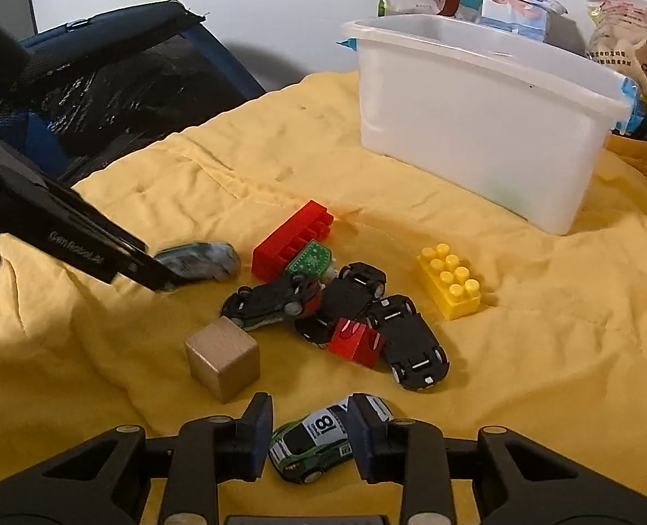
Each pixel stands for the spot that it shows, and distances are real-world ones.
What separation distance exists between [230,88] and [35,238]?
731mm

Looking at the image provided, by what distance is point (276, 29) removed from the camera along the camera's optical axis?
897 millimetres

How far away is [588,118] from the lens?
0.790 feet

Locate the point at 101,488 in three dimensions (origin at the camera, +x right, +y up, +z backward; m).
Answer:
(-0.039, -0.038, -0.056)

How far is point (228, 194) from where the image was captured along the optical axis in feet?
1.137

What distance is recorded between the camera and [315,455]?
0.166 metres

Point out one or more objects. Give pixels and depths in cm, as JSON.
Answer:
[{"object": "yellow cloth", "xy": [566, 332], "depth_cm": 22.6}, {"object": "white plastic bin", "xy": [477, 115], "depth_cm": 30.8}, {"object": "small red block", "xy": [354, 342], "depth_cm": 20.7}, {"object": "wooden cube", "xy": [222, 357], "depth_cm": 19.2}, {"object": "green brick", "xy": [310, 260], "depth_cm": 25.8}, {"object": "yellow brick", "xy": [452, 280], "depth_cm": 24.2}]

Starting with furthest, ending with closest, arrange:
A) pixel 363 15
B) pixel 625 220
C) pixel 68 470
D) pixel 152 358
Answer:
pixel 363 15 → pixel 625 220 → pixel 152 358 → pixel 68 470

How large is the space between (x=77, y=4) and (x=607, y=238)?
6.354 feet

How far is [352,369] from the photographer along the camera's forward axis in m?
0.215

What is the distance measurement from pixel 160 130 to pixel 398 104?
21.68 inches

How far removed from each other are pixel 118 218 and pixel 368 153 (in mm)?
244

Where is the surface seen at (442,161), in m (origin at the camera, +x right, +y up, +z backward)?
(0.108, 0.093, -0.361)

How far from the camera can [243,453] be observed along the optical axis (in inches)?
3.45

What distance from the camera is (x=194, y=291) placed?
0.259m

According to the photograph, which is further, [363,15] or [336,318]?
[363,15]

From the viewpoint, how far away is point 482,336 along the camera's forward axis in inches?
9.00

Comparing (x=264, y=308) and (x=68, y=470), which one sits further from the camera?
(x=264, y=308)
